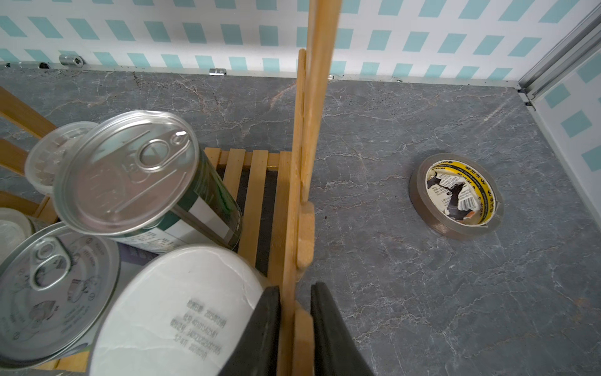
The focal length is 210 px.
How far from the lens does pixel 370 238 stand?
249mm

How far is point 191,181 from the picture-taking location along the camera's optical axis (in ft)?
0.404

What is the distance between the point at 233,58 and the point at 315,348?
0.428 m

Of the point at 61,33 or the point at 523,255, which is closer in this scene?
the point at 523,255

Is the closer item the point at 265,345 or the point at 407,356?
the point at 265,345

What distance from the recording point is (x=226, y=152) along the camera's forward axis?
10.94 inches

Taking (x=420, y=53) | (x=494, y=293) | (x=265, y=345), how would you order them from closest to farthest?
1. (x=265, y=345)
2. (x=494, y=293)
3. (x=420, y=53)

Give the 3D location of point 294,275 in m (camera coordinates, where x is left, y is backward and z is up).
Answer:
(0.001, -0.093, -0.038)

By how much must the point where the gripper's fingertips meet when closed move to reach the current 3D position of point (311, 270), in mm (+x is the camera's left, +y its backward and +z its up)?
(-17, -136, -40)

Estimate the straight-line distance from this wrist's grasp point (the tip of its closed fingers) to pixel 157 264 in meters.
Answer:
0.085

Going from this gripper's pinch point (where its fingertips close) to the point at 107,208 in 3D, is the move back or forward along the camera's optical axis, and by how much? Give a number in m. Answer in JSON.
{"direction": "forward", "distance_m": 0.018}

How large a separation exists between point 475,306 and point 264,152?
0.932 ft

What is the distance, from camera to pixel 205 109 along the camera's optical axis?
1.070 feet

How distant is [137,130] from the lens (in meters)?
0.136

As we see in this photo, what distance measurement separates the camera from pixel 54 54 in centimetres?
38.0

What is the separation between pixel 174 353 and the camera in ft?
0.337

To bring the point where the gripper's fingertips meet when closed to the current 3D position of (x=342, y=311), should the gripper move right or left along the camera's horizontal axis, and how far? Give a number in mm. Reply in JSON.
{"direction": "right", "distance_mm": 47}

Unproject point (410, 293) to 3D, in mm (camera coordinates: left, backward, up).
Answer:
(-123, -225, -111)

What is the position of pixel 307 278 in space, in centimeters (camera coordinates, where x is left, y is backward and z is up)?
(-1.3, -22.7, -9.7)

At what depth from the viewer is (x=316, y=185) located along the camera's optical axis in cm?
27.6

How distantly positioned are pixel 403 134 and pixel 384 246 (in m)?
0.165

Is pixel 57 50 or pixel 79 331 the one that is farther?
pixel 57 50

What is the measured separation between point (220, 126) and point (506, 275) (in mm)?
398

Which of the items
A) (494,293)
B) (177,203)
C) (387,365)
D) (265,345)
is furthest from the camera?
(494,293)

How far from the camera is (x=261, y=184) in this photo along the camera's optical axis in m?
0.257

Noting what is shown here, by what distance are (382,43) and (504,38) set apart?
199 mm

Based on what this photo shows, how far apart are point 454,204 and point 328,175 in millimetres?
154
